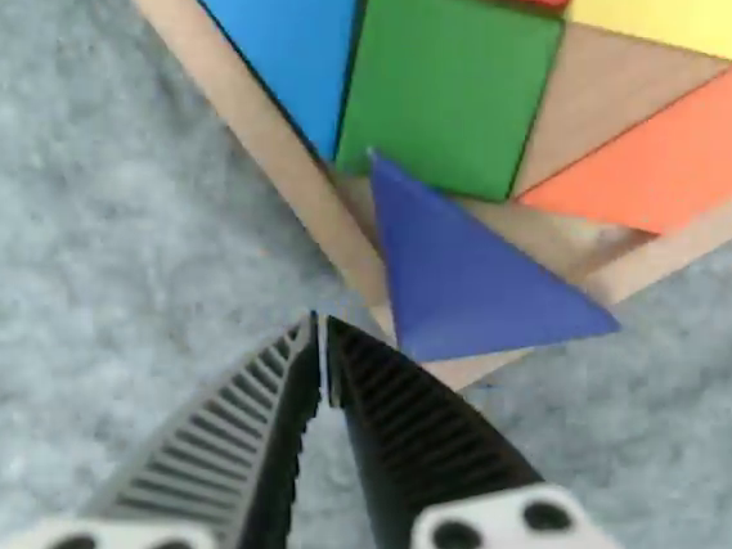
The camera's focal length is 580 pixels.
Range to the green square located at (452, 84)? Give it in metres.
0.103
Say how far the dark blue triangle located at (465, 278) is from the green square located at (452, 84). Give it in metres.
0.036
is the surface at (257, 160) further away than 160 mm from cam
nope
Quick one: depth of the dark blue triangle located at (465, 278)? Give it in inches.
4.4
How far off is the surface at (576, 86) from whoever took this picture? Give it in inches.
4.2
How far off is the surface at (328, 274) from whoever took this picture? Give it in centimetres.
12.8
